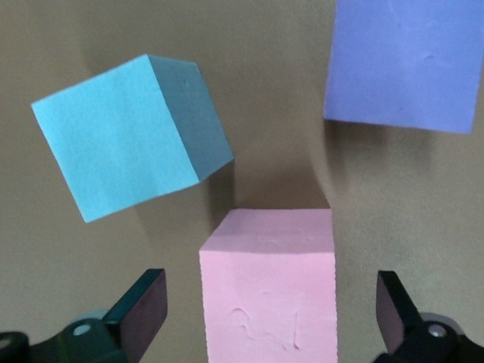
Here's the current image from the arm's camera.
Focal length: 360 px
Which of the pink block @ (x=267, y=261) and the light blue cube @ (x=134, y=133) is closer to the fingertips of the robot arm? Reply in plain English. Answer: That would be the pink block.
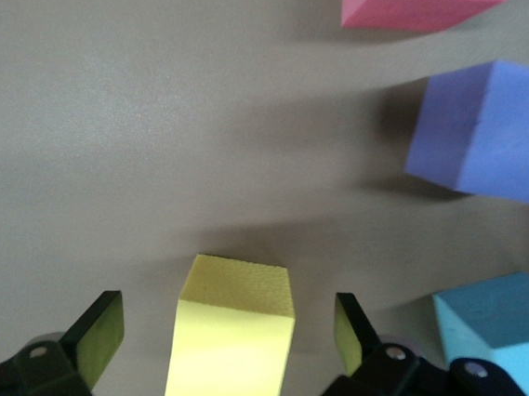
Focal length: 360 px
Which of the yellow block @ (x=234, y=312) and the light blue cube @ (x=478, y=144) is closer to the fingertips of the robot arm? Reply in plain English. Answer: That would be the yellow block.
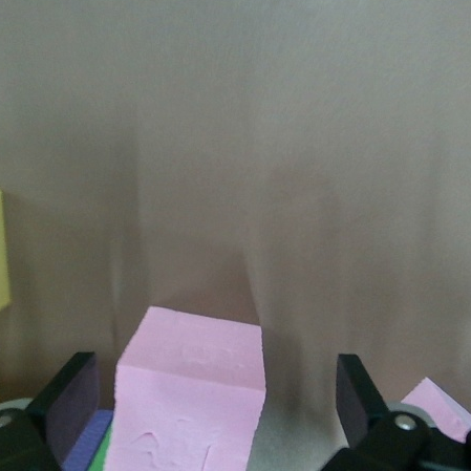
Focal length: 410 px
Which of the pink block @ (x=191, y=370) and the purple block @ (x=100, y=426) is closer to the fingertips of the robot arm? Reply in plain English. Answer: That would be the pink block.
